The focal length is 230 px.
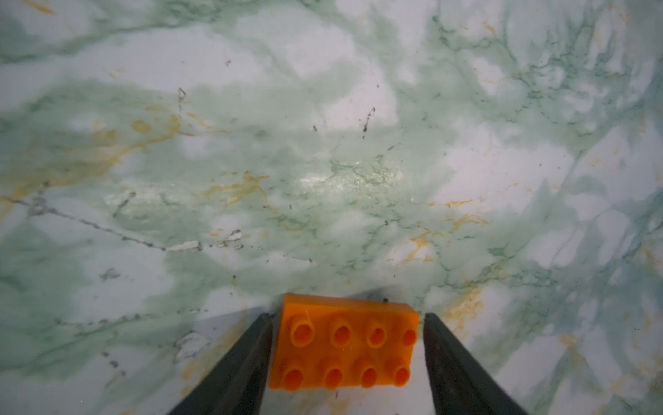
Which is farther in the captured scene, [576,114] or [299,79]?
[576,114]

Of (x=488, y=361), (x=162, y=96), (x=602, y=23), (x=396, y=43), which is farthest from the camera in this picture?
(x=602, y=23)

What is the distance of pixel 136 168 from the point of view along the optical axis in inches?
3.21

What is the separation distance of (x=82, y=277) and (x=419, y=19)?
17.0cm

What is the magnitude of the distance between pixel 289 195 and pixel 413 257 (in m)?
0.070

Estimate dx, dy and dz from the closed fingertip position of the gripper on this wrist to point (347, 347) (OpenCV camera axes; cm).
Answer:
(0.2, 0.9, 0.2)

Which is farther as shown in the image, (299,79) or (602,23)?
(602,23)

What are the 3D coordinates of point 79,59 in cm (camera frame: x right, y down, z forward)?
(-8.6, -4.1, 7.6)

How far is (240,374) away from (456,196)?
0.394 feet

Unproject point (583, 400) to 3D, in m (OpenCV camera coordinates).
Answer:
(0.180, 0.145, 0.173)

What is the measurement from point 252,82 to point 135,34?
0.129 ft

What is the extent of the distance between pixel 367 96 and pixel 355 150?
2.4 cm

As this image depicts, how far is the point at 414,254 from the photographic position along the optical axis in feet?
0.394

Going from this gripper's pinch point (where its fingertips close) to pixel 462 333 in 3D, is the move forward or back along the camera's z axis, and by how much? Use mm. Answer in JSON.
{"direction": "forward", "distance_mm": 38}

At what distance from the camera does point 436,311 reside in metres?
0.126

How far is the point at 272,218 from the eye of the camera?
9.7cm

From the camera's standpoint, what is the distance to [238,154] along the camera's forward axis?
0.092 m

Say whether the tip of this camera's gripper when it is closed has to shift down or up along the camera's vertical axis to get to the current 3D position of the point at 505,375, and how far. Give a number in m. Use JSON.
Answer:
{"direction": "down", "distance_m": 0.055}

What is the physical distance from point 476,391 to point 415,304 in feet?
0.204

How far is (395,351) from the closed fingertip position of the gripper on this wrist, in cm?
3.0

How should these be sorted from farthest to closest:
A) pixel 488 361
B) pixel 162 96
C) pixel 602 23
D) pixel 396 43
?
1. pixel 602 23
2. pixel 488 361
3. pixel 396 43
4. pixel 162 96

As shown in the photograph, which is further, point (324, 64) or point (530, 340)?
point (530, 340)

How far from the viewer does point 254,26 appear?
0.300 ft

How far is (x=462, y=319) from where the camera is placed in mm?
132

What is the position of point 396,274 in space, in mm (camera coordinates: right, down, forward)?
(28, 37, 117)

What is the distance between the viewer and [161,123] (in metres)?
0.083

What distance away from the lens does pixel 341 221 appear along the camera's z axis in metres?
0.107
